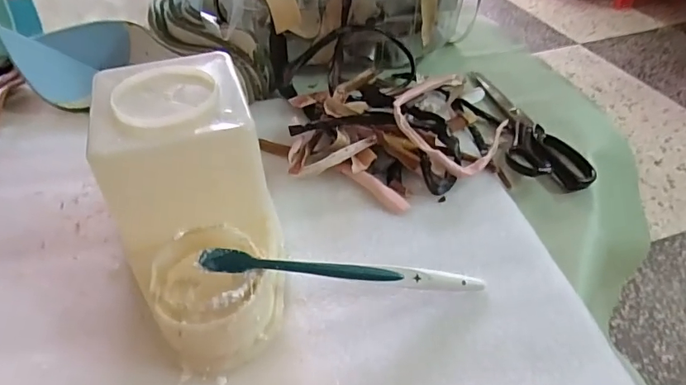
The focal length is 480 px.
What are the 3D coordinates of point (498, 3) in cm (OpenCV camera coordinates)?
(82.7, -100.2, 257.0)

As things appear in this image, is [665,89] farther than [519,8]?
No

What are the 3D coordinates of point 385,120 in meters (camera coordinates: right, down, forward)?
(0.038, -0.065, 0.433)

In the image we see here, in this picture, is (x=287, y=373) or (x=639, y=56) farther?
(x=639, y=56)

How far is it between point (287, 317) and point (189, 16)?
1.279 ft

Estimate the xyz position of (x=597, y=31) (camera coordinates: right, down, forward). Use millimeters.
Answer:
(1181, -747, 2250)

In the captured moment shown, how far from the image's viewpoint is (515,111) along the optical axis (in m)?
0.509

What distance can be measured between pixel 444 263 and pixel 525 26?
7.380 ft

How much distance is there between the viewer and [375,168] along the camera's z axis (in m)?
0.422

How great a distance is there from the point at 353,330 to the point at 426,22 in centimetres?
36.0

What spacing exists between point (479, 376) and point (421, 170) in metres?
0.187

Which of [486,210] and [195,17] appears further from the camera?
[195,17]

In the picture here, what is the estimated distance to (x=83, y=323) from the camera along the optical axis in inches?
12.51

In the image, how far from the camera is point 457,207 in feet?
1.285

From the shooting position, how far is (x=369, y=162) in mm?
425

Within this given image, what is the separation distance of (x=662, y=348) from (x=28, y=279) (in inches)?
47.59

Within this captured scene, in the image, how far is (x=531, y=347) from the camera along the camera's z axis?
0.990ft

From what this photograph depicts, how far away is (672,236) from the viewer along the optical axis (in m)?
1.308

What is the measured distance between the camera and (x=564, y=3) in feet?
8.115

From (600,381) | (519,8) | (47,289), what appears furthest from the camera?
(519,8)

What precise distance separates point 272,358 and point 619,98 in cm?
191.1

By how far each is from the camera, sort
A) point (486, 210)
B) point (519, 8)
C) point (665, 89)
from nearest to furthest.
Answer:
point (486, 210) → point (665, 89) → point (519, 8)

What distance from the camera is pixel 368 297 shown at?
0.331 metres
